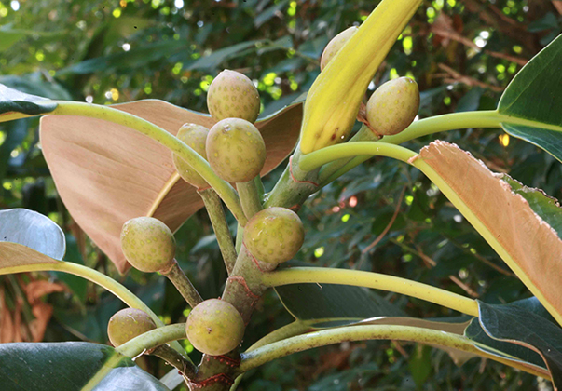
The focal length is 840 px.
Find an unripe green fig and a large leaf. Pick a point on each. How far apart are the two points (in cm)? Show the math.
Unripe green fig: at (236, 150), depth: about 25.1 cm
Large leaf: at (135, 168), depth: about 36.4 cm
Gap in the image plane: about 5.0 cm
Depth gap = 36.4 - 25.1 = 11.3 cm
Total distance = sqrt(gap in the image plane^2 + depth gap^2) = sqrt(5.0^2 + 11.3^2) = 12.4 cm
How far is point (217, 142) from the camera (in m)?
0.253
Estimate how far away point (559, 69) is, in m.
0.290
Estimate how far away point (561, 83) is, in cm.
29.3
